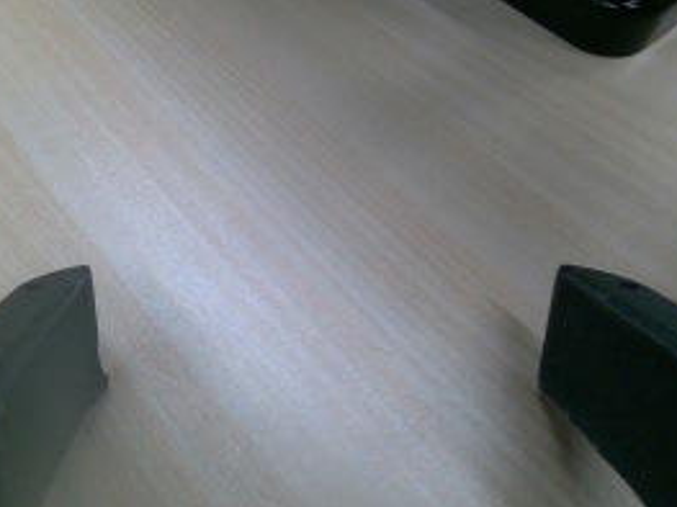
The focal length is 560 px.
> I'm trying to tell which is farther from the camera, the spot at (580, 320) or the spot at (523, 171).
the spot at (523, 171)
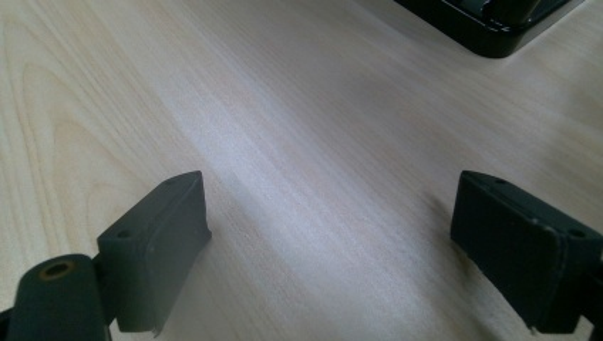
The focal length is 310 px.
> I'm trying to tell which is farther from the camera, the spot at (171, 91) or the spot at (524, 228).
the spot at (171, 91)
